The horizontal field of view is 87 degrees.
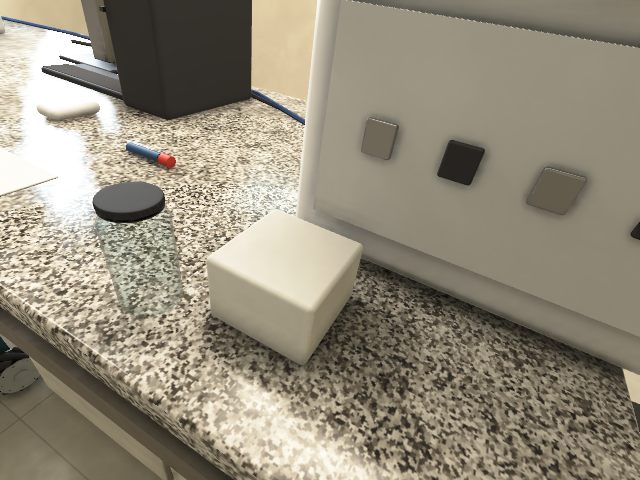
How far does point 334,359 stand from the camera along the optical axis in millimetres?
375

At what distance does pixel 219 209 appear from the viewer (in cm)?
58.6

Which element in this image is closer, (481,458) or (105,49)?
(481,458)

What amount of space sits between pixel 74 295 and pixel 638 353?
650mm

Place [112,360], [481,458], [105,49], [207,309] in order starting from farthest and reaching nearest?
[105,49]
[207,309]
[112,360]
[481,458]

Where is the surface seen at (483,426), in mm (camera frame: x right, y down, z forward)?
(162, 184, 335)

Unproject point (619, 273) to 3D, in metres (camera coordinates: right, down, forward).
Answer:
(0.293, 0.033, 0.332)

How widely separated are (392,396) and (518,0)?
15.01 inches

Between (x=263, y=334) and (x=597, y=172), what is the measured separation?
35.3cm

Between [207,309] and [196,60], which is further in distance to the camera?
[196,60]

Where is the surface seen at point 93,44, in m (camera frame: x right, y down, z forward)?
(-0.821, -0.709, 1.230)

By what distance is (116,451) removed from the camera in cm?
101.9

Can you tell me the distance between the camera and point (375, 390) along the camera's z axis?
1.154 ft

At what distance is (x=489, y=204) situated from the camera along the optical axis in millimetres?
358

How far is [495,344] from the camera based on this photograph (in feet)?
1.385

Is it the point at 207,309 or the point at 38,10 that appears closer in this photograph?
the point at 207,309

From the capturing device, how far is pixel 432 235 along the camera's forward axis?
40.6cm

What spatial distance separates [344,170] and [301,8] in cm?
313.9

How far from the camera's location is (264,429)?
30.7 cm

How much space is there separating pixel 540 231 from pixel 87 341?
48.2 centimetres

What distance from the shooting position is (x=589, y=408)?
1.203 feet

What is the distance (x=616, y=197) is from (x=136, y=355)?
0.483m

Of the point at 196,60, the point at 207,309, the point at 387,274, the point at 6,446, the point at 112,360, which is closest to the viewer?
the point at 112,360
